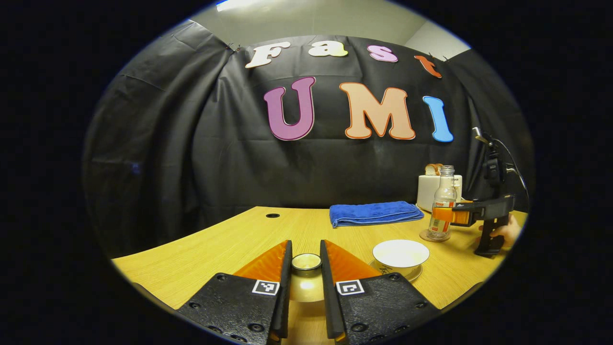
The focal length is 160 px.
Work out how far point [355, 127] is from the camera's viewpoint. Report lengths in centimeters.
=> 62
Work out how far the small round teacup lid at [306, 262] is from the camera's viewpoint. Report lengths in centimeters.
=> 11
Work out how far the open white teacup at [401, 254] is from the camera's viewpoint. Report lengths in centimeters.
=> 15
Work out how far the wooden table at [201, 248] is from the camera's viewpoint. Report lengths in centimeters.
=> 24
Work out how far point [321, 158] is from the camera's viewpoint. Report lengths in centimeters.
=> 67
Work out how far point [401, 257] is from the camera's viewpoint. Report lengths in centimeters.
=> 14
